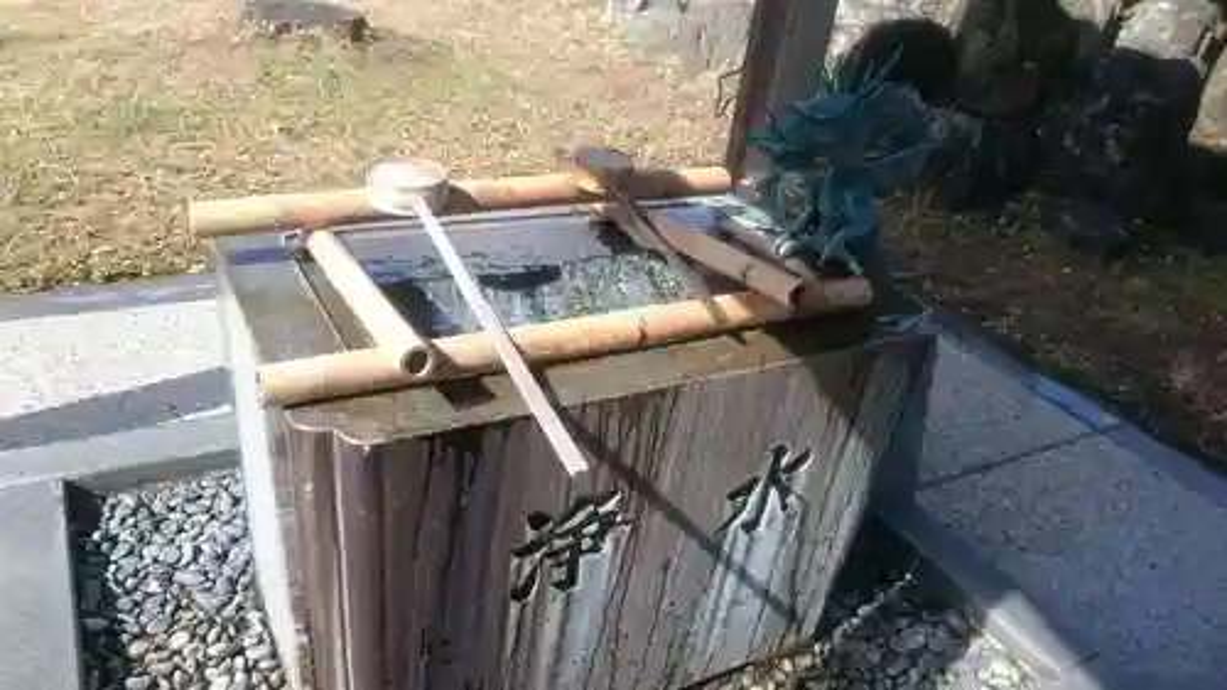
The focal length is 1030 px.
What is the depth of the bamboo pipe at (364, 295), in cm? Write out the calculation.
Endpoints: (306, 235), (430, 375)
Real size ≈ 32.2 cm
Size in pixels = √((430 - 306)² + (375 - 235)²) = 187 px
Distance = focal length · real size / size in pixels = 1030 · 32.2 / 187 = 177.4 cm
